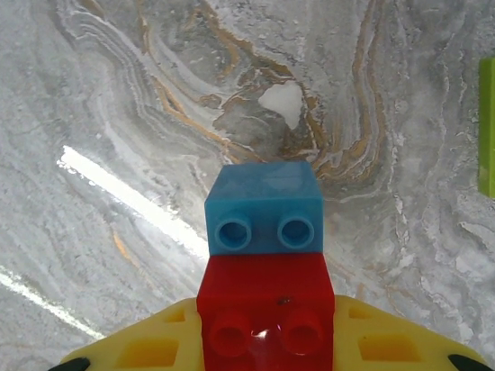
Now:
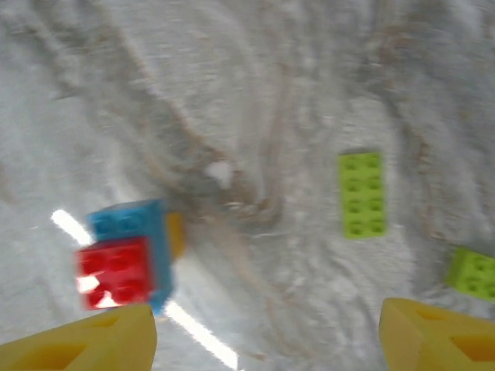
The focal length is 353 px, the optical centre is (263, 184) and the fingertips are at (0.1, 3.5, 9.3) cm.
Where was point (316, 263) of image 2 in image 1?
[435, 233]
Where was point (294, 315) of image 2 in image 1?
[398, 305]
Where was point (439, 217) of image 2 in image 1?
out of view
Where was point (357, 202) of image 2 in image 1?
out of view
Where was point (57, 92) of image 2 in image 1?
out of view
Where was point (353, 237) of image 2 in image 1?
out of view
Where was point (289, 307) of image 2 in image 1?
[390, 295]
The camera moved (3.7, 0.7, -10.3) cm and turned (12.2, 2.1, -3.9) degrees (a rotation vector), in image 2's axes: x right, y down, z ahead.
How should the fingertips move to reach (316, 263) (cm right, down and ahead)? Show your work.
Match in image 1: (435, 233)
Lens distortion: small
Without the rotation = (435, 233) rotated by (-12.2, -2.1, 3.9) degrees = (422, 324)
Shift in x = 422 − 316 = 106 px
Pixels from centre = 422 − 263 = 159 px
Depth = (focal length × move right − pixels from centre × move ahead) ÷ shift = (353 × 3.7 − 159 × (-10.3)) ÷ 106 = (1306.1 − (-1637.7)) ÷ 106 = 2943.8 ÷ 106 = 27.8 cm
Right of the camera = (x − centre x) × depth ÷ focal length = (316 − 263) × 27.8 ÷ 353 = 4.2 cm
Down from the camera = (y − centre y) × depth ÷ focal length = (263 − 184) × 27.8 ÷ 353 = 6.2 cm
From the fingertips = (right, down, depth) − fingertips = (4.2, 6.2, 27.8) − (0.1, 3.5, 9.3) = (4.1, 2.7, 18.5) cm
Between the fingers? no
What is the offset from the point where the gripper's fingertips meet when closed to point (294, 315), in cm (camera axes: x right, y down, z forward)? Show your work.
Match in image 1: (398, 305)
Lens distortion: small
Without the rotation = (398, 305) rotated by (-12.2, -2.1, 3.9) degrees = (385, 404)
Shift in x = 385 − 294 = 91 px
Pixels from centre = 385 − 263 = 122 px
Depth = (focal length × move right − pixels from centre × move ahead) ÷ shift = (353 × 3.7 − 122 × (-10.3)) ÷ 91 = (1306.1 − (-1256.6)) ÷ 91 = 2562.7 ÷ 91 = 28.2 cm
Right of the camera = (x − centre x) × depth ÷ focal length = (294 − 263) × 28.2 ÷ 353 = 2.5 cm
Down from the camera = (y − centre y) × depth ÷ focal length = (315 − 184) × 28.2 ÷ 353 = 10.5 cm
From the fingertips = (right, down, depth) − fingertips = (2.5, 10.5, 28.2) − (0.1, 3.5, 9.3) = (2.4, 7.0, 18.9) cm
Between the fingers? no
